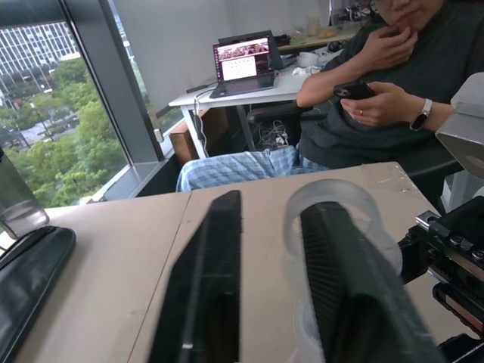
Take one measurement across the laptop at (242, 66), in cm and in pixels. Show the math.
True size: about 29.9 cm
Opposite edges: (216, 71), (271, 62)
Size in pixels = sqrt((271 - 216)^2 + (71 - 62)^2) = 56 px
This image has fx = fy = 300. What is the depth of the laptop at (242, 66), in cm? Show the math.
Distance from the camera = focal length * true size / size in pixels = 300 * 29.9 / 56 = 160.2 cm
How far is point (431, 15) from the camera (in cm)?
73.5
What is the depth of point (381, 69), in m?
0.81
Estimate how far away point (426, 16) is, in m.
0.74
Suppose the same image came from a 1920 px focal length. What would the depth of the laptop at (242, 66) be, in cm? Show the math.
Distance from the camera = focal length * true size / size in pixels = 1920 * 29.9 / 56 = 1025.1 cm
